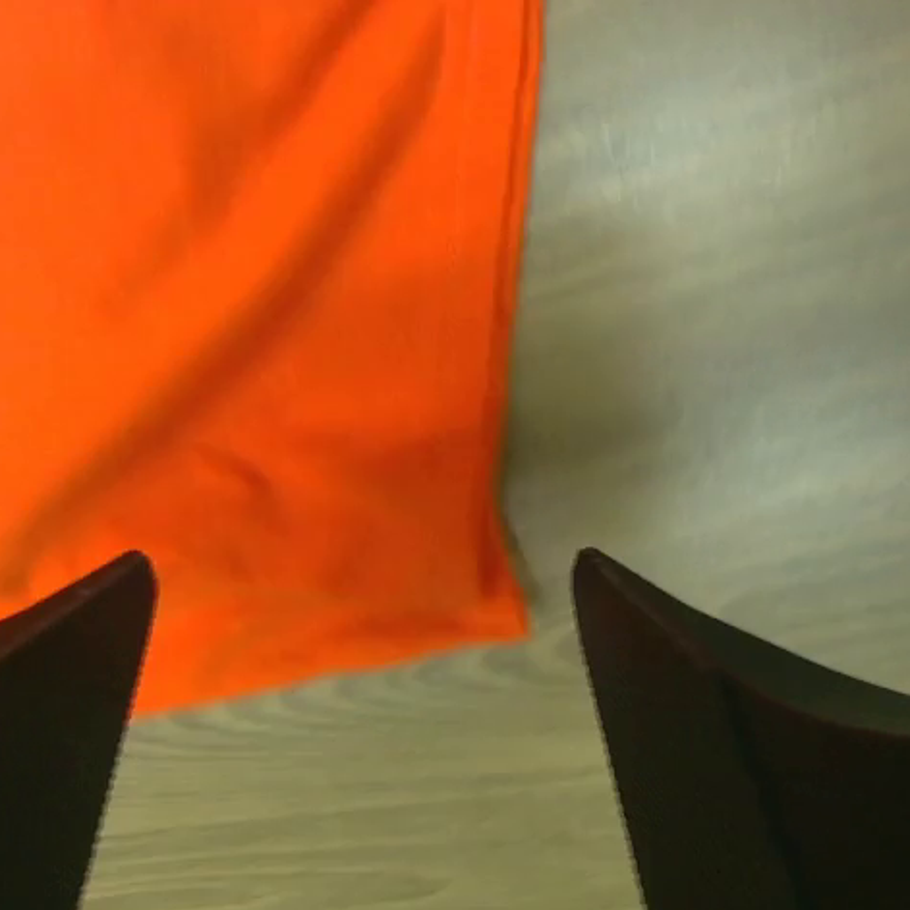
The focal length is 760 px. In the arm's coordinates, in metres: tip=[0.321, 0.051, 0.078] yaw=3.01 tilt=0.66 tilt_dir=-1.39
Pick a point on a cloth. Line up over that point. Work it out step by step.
Cloth: at (149, 275)
Where the gripper would land: (423, 482)
Gap right in the image ≈ -0.077 m
Gap up in the image ≈ 0.057 m
Image right, in the arm's axes = (cos(yaw), sin(yaw)) = (cos(3.01), sin(3.01)) = (-0.991, 0.131)
Image up, in the arm's axes = (-sin(yaw), cos(yaw)) = (-0.131, -0.991)
Move = gap right * image right + gap up * image up = -0.077 * (-0.991, 0.131) + 0.057 * (-0.131, -0.991) = (0.069, -0.067) m
New position = tip + move = (0.321, 0.051) + (0.069, -0.067) = (0.390, -0.016) m
Distance to move = sqrt(0.069^2 + (-0.067)^2) = 0.096 m
Lined up before the move (within 0.02 m)? 0.096 >= 0.02, so no
